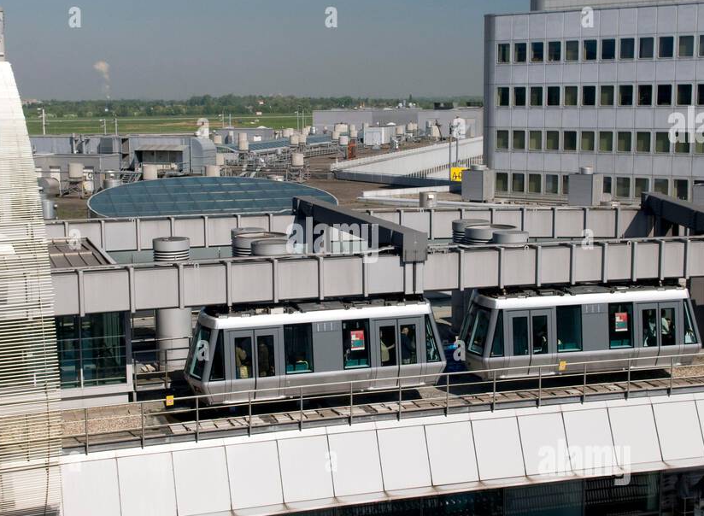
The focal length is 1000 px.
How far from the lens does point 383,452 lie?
17.8 metres

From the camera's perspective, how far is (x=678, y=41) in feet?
160

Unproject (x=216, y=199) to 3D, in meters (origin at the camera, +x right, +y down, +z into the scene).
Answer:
(-5.17, -2.23, 38.28)

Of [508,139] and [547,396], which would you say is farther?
[508,139]

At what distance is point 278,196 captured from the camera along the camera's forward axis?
39.7 m

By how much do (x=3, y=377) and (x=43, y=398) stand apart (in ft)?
2.07

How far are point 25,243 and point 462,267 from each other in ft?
34.7

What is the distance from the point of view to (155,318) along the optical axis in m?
25.8

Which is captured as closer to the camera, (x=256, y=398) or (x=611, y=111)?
(x=256, y=398)

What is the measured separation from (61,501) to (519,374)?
37.4ft

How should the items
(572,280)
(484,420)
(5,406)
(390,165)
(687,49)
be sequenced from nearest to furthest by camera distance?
(5,406)
(484,420)
(572,280)
(687,49)
(390,165)

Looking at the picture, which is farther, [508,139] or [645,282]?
[508,139]

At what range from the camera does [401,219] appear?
101 feet

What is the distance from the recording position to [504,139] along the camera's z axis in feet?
180

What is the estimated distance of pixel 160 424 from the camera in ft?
61.6

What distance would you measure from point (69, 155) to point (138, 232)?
151 feet

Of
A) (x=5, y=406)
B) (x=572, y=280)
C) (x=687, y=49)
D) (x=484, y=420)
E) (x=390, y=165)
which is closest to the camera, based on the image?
(x=5, y=406)

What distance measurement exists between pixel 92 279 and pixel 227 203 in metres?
19.4

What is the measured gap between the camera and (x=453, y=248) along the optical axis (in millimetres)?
22356

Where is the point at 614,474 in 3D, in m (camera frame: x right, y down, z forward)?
(4.93, 4.07, 18.84)

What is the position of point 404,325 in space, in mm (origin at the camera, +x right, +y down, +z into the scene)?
(1103, 1411, 21077)

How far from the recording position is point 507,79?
53.8 metres

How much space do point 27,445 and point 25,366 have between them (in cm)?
111
